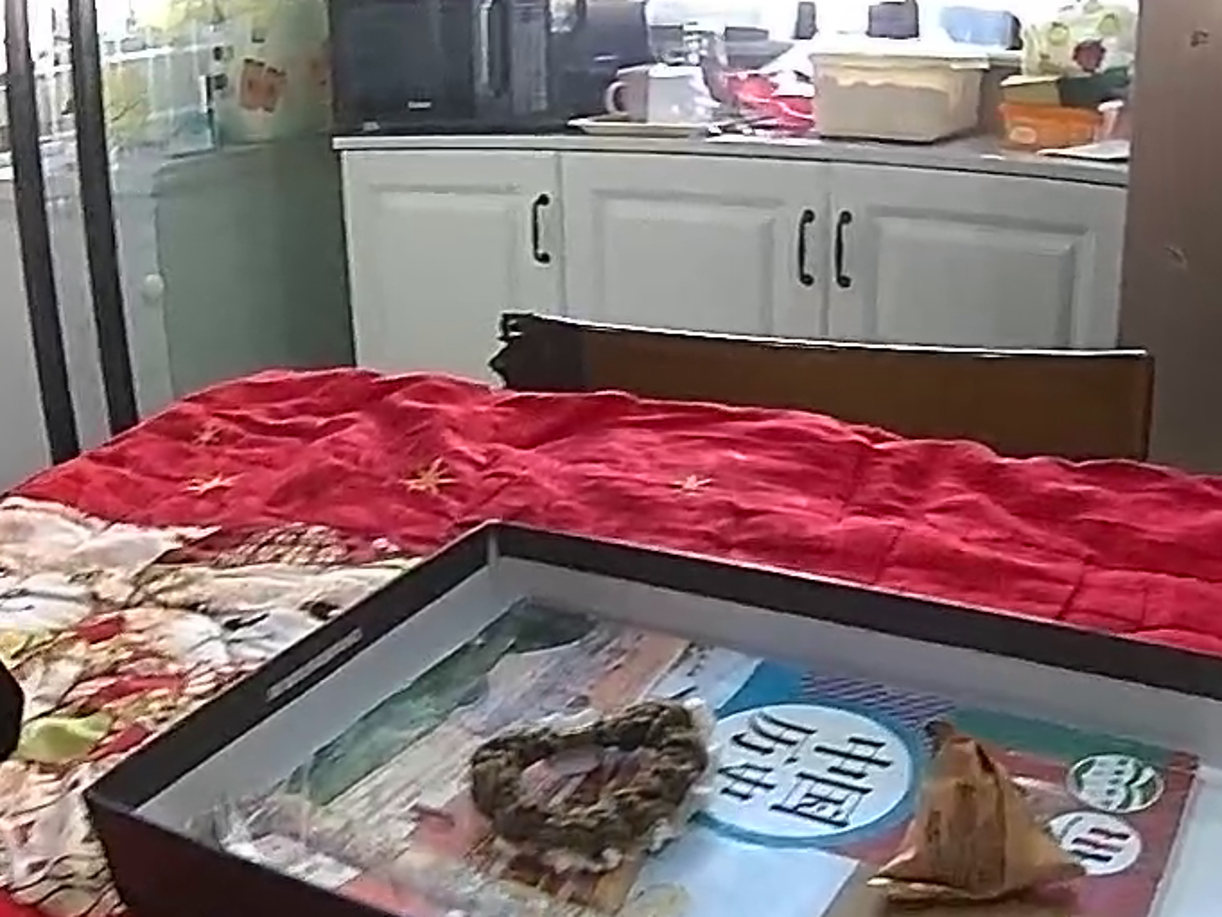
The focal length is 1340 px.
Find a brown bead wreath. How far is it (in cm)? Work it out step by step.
Position in the image: (585, 788)
Endpoints: (483, 829), (704, 784)
Size in the image = sqrt((704 - 483)^2 + (829 - 784)^2) = 226 px
True size ≈ 6.5 cm
Depth = focal length * true size / size in the image = 1340 * 6.5 / 226 = 38.5 cm
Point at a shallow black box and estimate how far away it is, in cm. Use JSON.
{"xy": [894, 603], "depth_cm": 45.5}
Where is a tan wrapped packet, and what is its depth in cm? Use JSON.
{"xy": [968, 838], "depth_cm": 34.5}
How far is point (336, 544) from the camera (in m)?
0.588
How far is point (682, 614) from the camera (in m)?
0.487
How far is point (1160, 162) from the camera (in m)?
1.328
